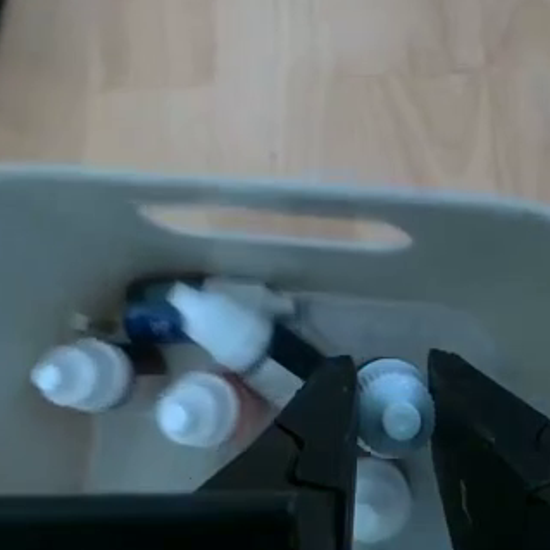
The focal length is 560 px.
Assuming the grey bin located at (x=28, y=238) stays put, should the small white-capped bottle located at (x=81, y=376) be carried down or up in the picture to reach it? Up.
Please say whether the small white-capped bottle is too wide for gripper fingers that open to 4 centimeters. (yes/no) No.
